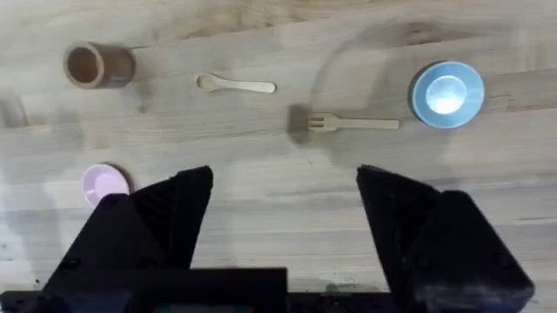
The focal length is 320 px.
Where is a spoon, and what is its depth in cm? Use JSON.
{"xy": [236, 83], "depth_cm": 42.4}
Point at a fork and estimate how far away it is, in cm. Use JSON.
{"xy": [352, 123], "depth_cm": 40.9}
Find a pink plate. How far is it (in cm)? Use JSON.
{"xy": [105, 183], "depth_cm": 49.0}
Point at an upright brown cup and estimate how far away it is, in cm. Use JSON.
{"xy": [91, 64], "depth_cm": 42.7}
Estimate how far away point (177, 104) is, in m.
0.447
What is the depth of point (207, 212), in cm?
47.6
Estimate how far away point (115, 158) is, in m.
0.482
